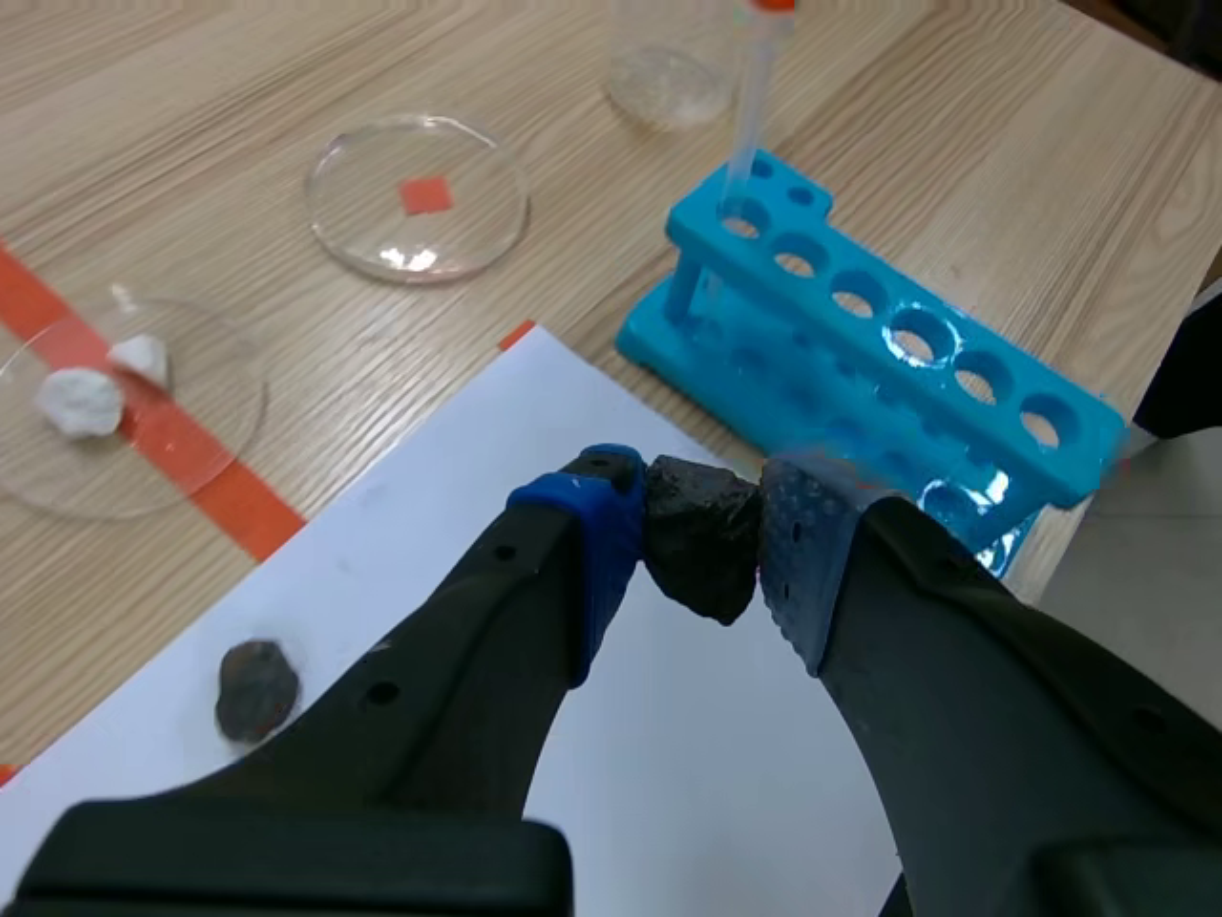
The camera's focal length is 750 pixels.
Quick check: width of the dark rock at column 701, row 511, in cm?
My estimate is 2.2 cm.

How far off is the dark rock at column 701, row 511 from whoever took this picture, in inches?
Its depth is about 5.6 in.

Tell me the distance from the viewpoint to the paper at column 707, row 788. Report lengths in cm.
Close to 22.7 cm.

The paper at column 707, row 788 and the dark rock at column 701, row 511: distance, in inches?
Approximately 4.9 in.

